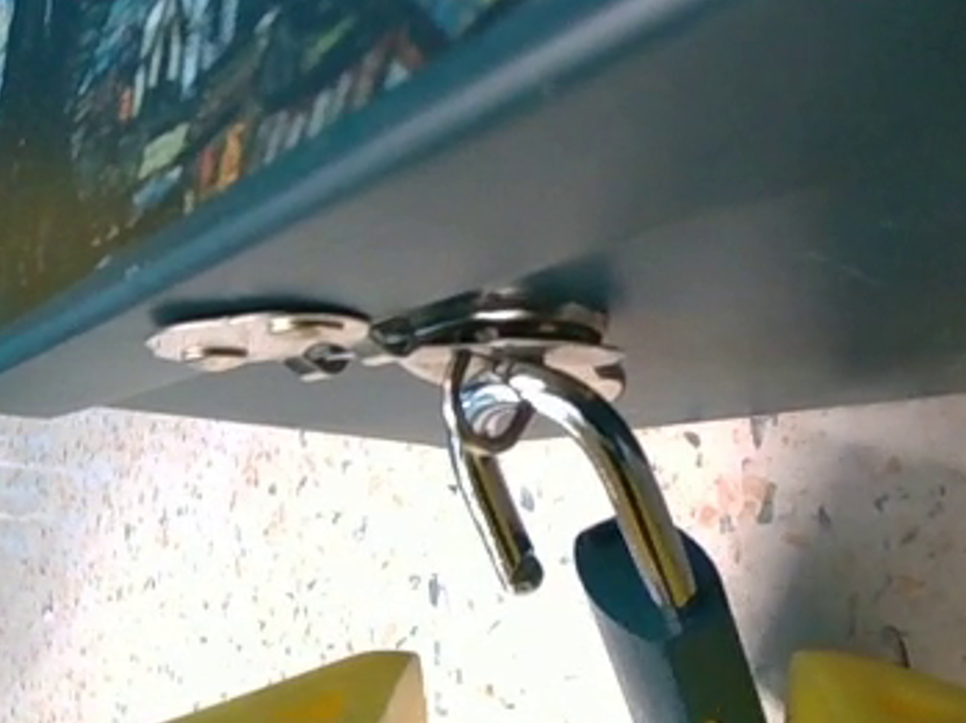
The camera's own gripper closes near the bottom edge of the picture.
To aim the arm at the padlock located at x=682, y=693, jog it 0.007 m to the right and 0.003 m up.
